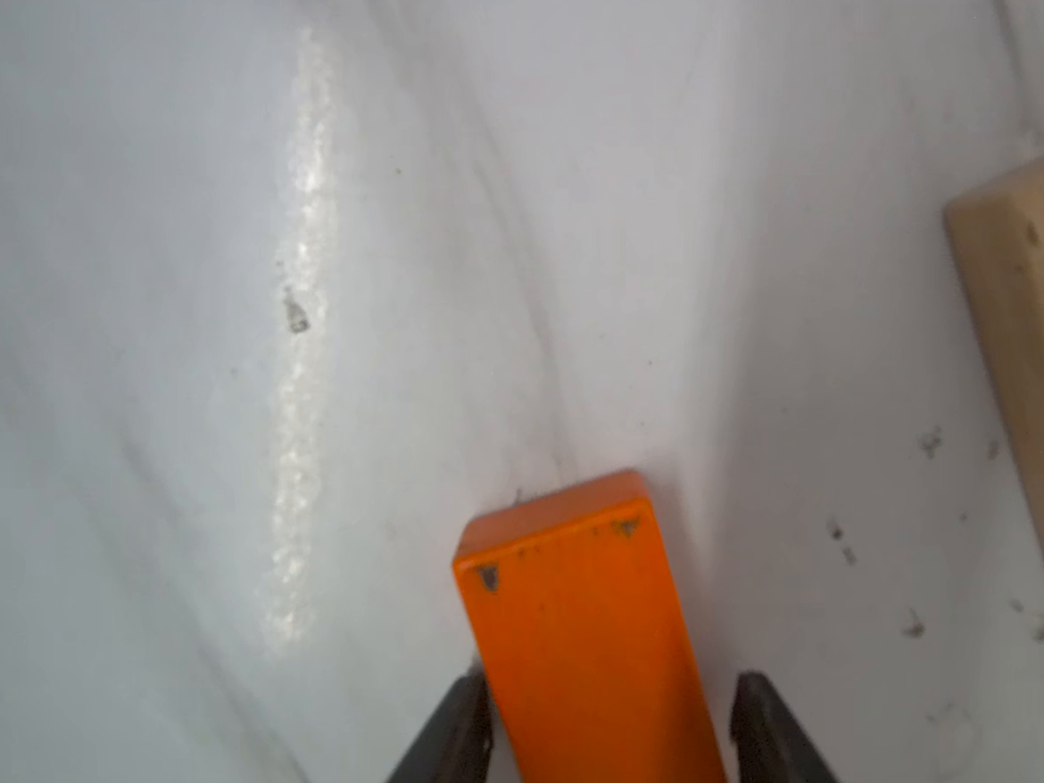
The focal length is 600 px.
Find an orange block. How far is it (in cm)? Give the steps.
Position in the image: (563, 576)
Edge pixels: (513, 750), (703, 696)
Size in the image = √((703 - 513)² + (750 - 696)²) = 198 px
True size ≈ 2.7 cm
Distance = focal length × true size / size in the image = 600 × 2.7 / 198 = 8.2 cm
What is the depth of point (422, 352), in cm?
8.9
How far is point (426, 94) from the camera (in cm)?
8.4
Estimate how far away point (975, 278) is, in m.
0.091
